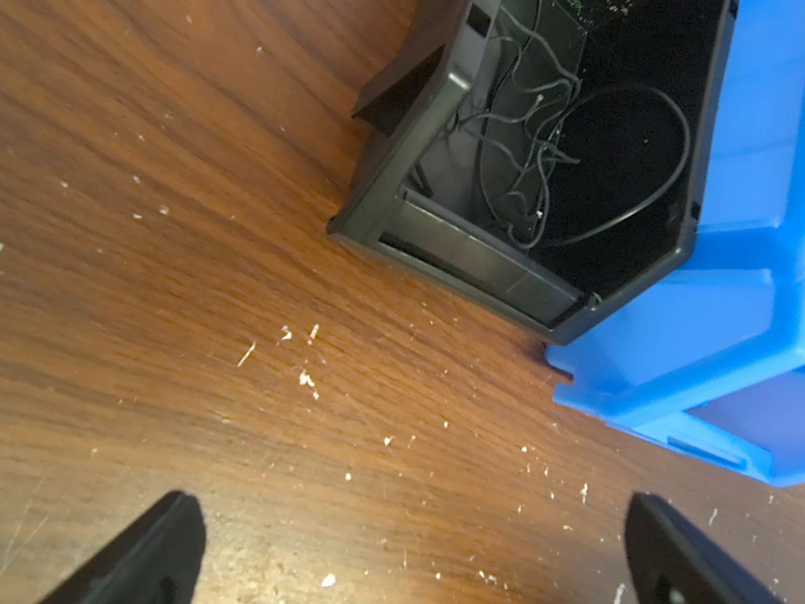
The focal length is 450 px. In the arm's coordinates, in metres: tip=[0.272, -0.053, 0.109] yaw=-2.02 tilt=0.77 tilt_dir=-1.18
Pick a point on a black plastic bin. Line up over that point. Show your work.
Black plastic bin: pixel (539, 107)
Where the gripper would land: (278, 405)
Gap right in the picture ≈ 0.134 m
Gap up in the picture ≈ 0.129 m
Picture right, in the arm's axes = (cos(yaw), sin(yaw)) = (cos(-2.02), sin(-2.02)) = (-0.434, -0.901)
Picture up, in the arm's axes = (-sin(yaw), cos(yaw)) = (0.901, -0.434)
Move = gap right · picture right + gap up · picture up = 0.134 · (-0.434, -0.901) + 0.129 · (0.901, -0.434) = (0.058, -0.177) m
Target = tip + move = (0.272, -0.053) + (0.058, -0.177) = (0.330, -0.230) m
Distance to move = √(0.058² + (-0.177)²) = 0.186 m
Lined up already (within 0.02 m)? 0.186 ≥ 0.02, so no
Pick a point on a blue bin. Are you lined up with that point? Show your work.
Blue bin: pixel (772, 363)
Where the gripper would land: (278, 405)
Gap right in the picture ≈ 0.129 m
Gap up in the picture ≈ 0.018 m
Picture right, in the arm's axes = (cos(yaw), sin(yaw)) = (cos(-2.02), sin(-2.02)) = (-0.434, -0.901)
Picture up, in the arm's axes = (-sin(yaw), cos(yaw)) = (0.901, -0.434)
Move = gap right · picture right + gap up · picture up = 0.129 · (-0.434, -0.901) + 0.018 · (0.901, -0.434) = (-0.040, -0.124) m
Target = tip + move = (0.272, -0.053) + (-0.040, -0.124) = (0.232, -0.177) m
Distance to move = √((-0.040)² + (-0.124)²) = 0.130 m
Lined up (within 0.02 m)? 0.130 ≥ 0.02, so no
